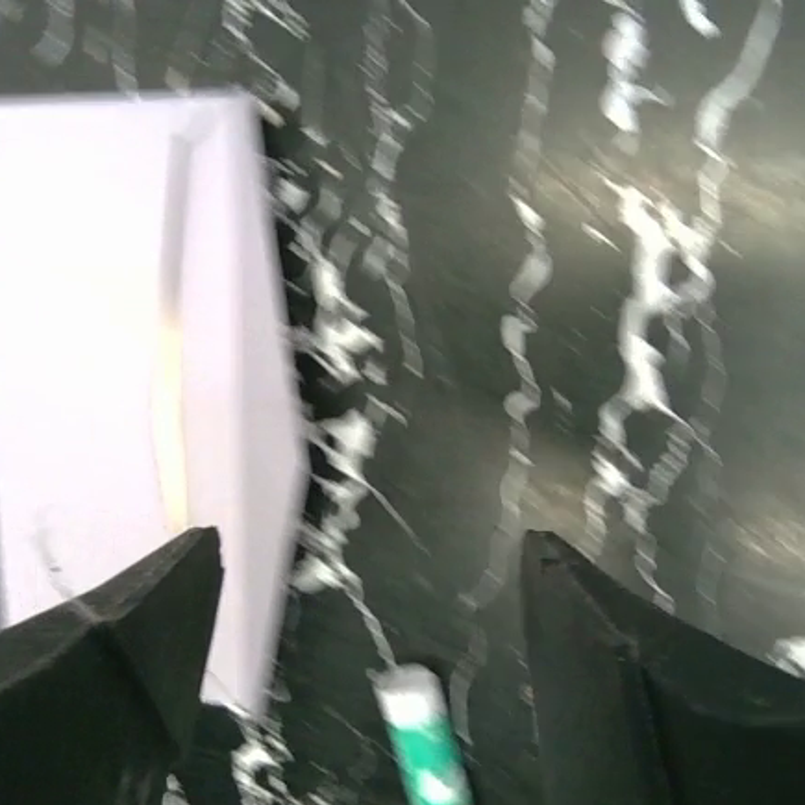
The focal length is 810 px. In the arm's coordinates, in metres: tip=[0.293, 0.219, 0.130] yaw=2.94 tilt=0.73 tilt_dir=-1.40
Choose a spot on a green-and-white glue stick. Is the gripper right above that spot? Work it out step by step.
Green-and-white glue stick: pixel (408, 689)
Going straight down, the gripper lands at: (489, 436)
Error right in the picture ≈ -0.023 m
Error up in the picture ≈ -0.086 m
Picture right, in the arm's axes = (cos(yaw), sin(yaw)) = (cos(2.94), sin(2.94)) = (-0.980, 0.200)
Picture up, in the arm's axes = (-sin(yaw), cos(yaw)) = (-0.200, -0.980)
Move = error right * picture right + error up * picture up = -0.023 * (-0.980, 0.200) + (-0.086) * (-0.200, -0.980) = (0.040, 0.080) m
New position = tip + move = (0.293, 0.219) + (0.040, 0.080) = (0.333, 0.299) m
Length of the move = sqrt(0.040^2 + 0.080^2) = 0.089 m
Lined up (within 0.02 m)? 0.089 >= 0.02, so no
